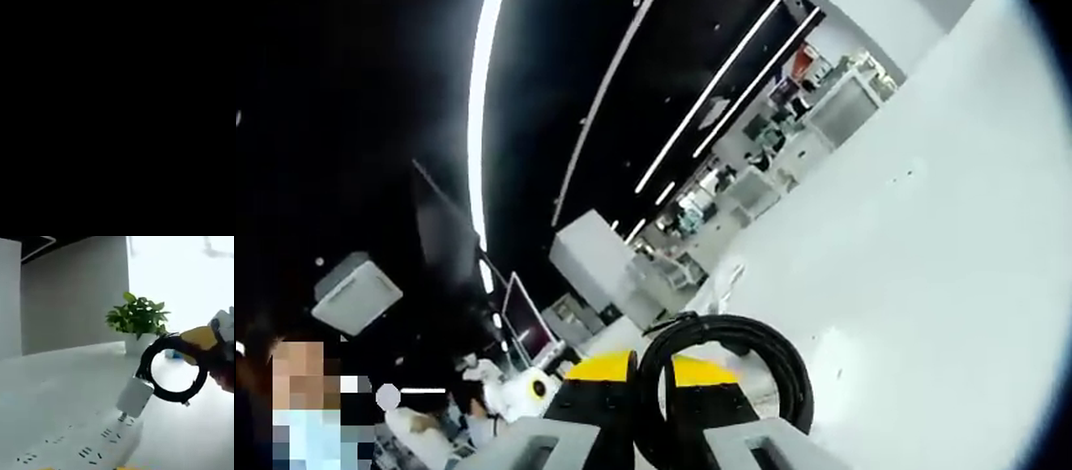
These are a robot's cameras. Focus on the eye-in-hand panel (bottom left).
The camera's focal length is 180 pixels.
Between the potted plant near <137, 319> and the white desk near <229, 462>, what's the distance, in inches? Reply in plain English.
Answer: A string stretched from the potted plant near <137, 319> to the white desk near <229, 462> would measure 33.8 in.
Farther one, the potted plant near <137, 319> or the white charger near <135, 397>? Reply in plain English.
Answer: Checking the potted plant near <137, 319> against the white charger near <135, 397>, the farther from the camera turns out to be the potted plant.
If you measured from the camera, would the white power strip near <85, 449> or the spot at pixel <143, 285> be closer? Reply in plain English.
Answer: Between the white power strip near <85, 449> and the spot at pixel <143, 285>, the one more in the foreground is the white power strip near <85, 449>.
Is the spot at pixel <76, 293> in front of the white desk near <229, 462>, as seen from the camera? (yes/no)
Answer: No
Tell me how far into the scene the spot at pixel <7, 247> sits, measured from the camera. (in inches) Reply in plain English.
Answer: The camera is separated from the spot at pixel <7, 247> by 90.0 in.
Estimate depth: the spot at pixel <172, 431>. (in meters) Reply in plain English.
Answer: Relative to the camera, the spot at pixel <172, 431> sits at a depth of 0.271 m.
